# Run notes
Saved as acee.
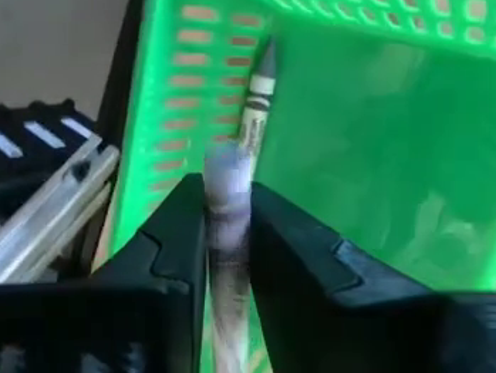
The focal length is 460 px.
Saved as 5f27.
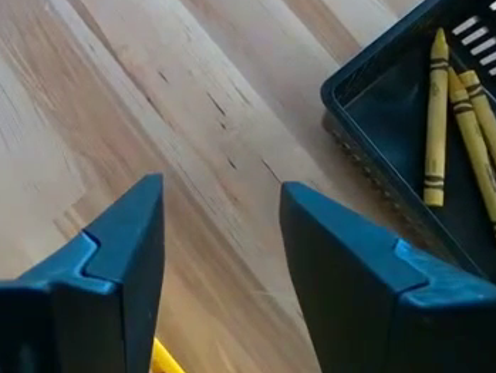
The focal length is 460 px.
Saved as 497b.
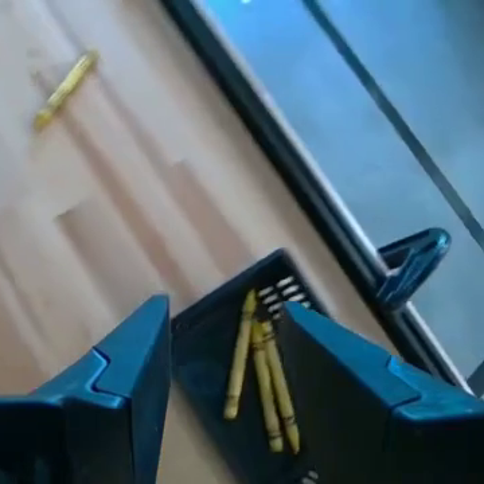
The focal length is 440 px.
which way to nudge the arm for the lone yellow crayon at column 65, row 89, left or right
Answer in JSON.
{"answer": "left"}
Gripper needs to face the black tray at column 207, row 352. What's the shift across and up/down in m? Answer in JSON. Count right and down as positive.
{"right_m": -0.002, "down_m": 0.129}
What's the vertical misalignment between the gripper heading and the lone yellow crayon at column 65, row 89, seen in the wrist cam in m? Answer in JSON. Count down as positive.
{"down_m": -0.048}
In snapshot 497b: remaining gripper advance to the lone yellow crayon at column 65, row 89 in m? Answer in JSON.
{"answer_m": 0.266}
